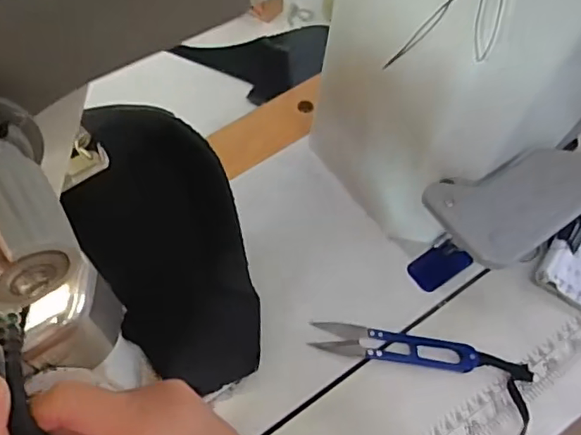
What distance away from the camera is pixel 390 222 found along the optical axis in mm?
442

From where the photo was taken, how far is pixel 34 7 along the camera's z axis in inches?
3.57

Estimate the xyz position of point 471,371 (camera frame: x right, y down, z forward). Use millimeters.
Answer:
(130, 112, 392)

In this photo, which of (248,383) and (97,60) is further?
(248,383)

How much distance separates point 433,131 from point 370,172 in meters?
0.092

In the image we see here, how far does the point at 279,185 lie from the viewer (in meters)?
0.458

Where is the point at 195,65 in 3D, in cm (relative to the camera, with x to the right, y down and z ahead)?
(-9.3, -14.4, 57.0)

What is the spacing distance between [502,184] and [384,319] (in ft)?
0.423

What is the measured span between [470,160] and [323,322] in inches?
6.02

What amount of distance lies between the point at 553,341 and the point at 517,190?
0.133 m

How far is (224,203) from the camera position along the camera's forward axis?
0.353 metres

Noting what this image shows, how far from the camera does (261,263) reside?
426mm

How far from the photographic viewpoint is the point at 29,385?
22.3cm

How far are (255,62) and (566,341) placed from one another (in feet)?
1.256

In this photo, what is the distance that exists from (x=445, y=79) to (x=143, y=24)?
0.722 feet

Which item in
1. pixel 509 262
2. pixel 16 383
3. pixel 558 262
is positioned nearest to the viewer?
pixel 16 383

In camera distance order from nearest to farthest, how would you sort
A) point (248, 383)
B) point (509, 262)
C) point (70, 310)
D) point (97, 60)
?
point (97, 60), point (70, 310), point (509, 262), point (248, 383)

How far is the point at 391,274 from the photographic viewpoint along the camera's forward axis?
0.438m

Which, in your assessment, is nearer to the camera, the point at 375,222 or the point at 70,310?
the point at 70,310

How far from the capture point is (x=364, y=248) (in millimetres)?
446

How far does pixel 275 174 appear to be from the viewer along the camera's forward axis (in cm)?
46.4

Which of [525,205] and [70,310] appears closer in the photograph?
[70,310]

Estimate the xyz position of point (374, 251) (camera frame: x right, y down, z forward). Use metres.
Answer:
(0.066, 0.029, 0.446)
